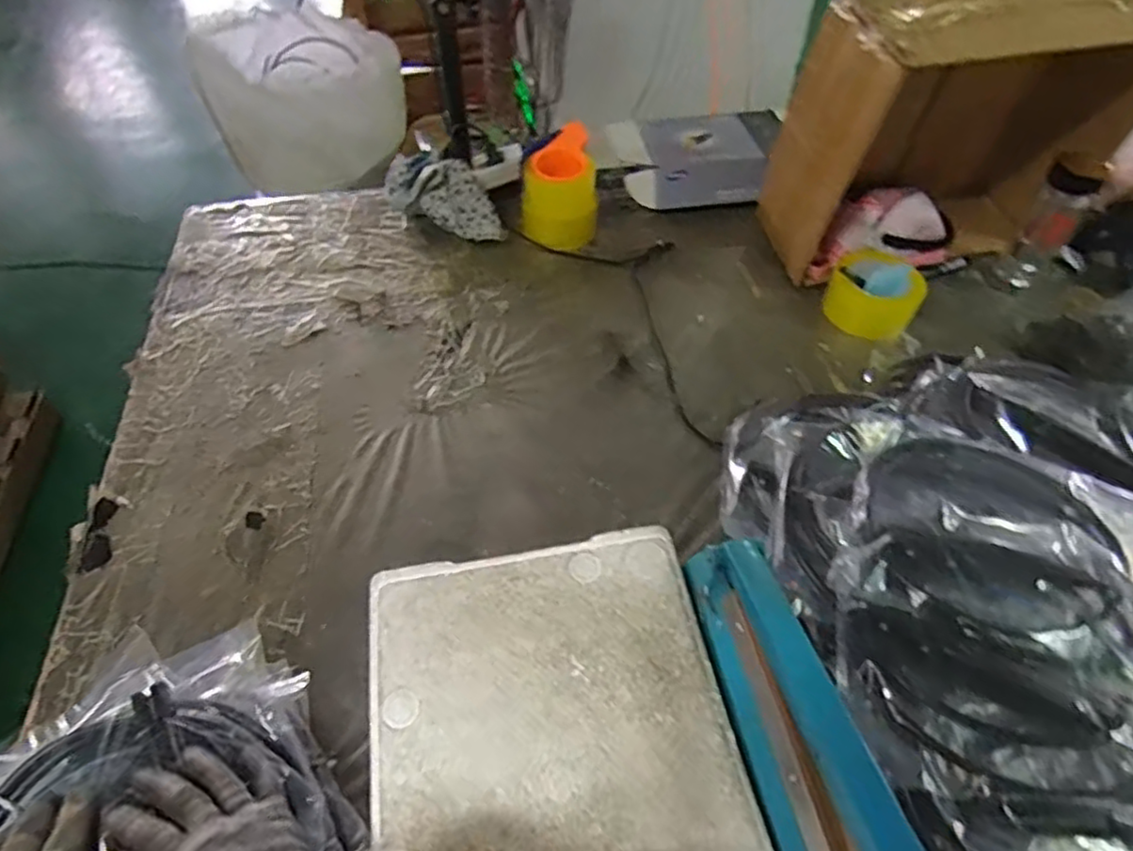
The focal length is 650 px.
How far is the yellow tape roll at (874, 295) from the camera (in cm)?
90.6
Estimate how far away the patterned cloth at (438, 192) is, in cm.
101.8
